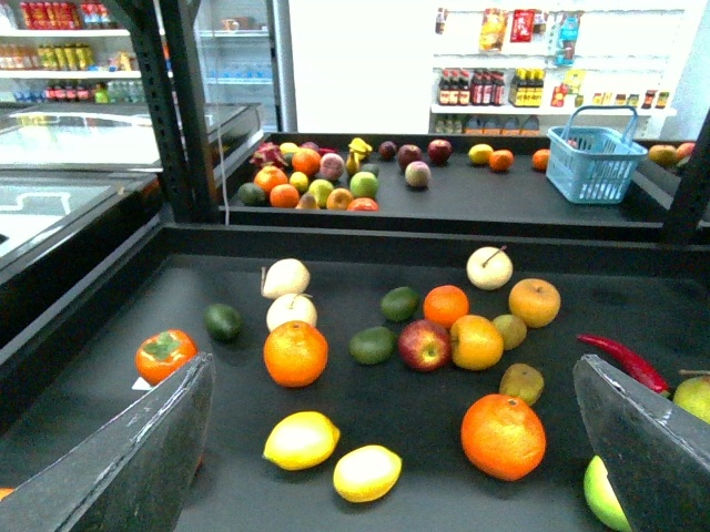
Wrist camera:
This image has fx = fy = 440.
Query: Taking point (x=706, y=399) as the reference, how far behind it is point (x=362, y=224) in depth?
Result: 514 millimetres
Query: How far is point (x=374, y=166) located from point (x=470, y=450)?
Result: 1152 millimetres
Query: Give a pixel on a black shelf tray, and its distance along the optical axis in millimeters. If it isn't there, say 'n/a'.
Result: (x=90, y=367), 719 millimetres
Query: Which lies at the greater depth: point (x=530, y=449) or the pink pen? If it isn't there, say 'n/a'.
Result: n/a
